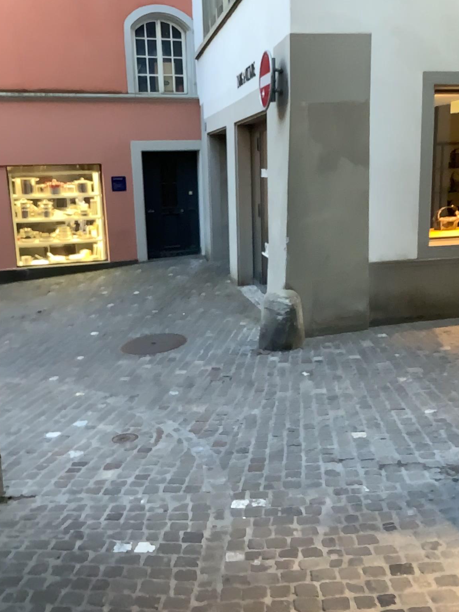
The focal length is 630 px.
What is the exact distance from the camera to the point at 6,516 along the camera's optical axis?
3094 mm

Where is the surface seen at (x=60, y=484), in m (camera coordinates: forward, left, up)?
(3.51, 0.93, -0.98)

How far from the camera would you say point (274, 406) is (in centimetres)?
468

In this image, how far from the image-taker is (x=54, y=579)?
2505 millimetres

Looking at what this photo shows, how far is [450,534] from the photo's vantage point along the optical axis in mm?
2753

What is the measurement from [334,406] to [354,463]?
3.19 ft

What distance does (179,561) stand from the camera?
2665mm

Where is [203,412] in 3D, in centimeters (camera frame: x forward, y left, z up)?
(465, 19, -78)

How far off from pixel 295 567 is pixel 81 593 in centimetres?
84

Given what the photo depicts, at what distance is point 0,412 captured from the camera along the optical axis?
4745 millimetres

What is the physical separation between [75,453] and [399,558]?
2144mm

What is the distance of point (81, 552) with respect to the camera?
2.73 meters

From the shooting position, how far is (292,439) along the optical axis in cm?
406

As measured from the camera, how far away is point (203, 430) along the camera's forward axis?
432cm

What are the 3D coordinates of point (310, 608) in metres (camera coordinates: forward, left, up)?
(2.28, -0.29, -1.08)
